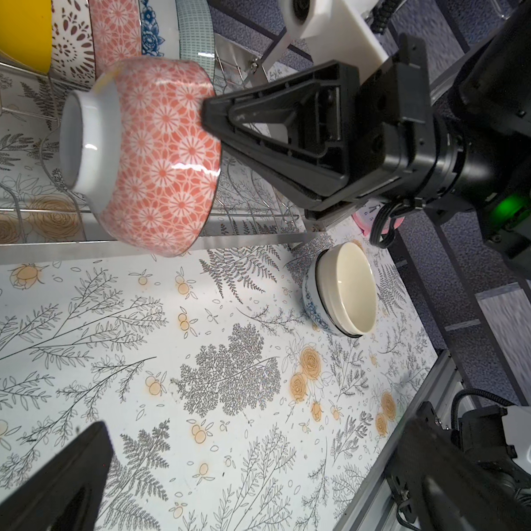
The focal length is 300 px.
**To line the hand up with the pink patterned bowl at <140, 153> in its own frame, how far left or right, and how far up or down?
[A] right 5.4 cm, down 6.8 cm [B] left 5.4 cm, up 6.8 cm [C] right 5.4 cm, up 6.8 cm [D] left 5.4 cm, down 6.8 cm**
B

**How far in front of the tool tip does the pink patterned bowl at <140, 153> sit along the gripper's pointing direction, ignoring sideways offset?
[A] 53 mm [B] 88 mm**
B

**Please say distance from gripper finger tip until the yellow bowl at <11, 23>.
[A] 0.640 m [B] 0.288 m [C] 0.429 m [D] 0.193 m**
B

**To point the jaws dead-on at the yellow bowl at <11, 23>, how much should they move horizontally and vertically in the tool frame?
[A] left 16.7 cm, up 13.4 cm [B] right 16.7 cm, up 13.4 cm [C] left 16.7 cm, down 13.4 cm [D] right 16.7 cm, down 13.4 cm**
A

